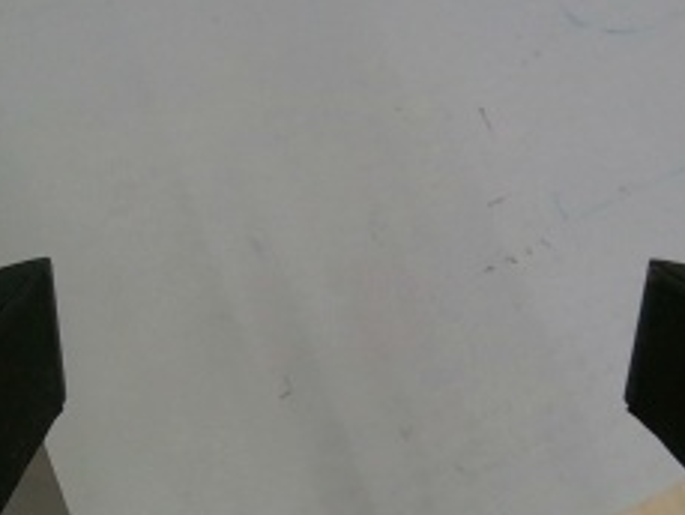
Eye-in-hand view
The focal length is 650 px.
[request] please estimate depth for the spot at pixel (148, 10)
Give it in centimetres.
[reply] Roughly 30.1cm.
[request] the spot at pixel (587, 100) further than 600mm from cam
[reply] no
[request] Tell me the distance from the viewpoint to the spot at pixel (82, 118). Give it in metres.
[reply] 0.286m from the camera.
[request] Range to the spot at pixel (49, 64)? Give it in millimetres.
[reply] 289mm.
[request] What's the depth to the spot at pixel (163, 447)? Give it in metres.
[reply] Somewhere near 0.264m.
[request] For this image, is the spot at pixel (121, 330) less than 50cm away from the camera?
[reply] yes
